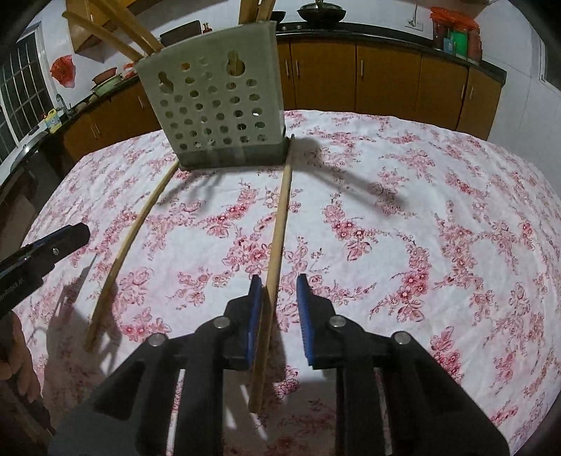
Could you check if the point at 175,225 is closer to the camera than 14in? Yes
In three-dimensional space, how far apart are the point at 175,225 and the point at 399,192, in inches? I'd say 8in.
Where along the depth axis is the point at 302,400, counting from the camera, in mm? The camera is 88mm from the point at 302,400.
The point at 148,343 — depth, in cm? Estimated at 6cm.
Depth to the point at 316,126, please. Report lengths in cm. 26cm or so.
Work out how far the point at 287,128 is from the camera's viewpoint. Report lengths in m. Roughly 0.27m from the viewpoint.
